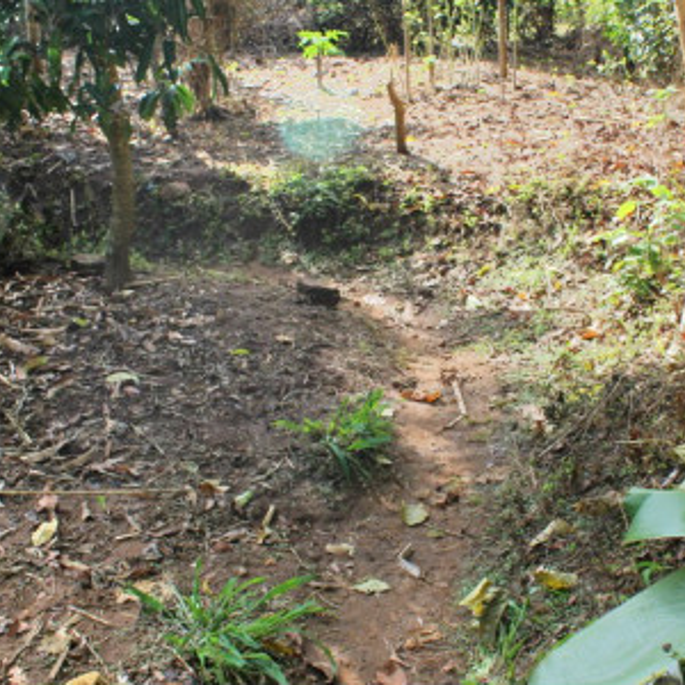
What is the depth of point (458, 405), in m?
4.10
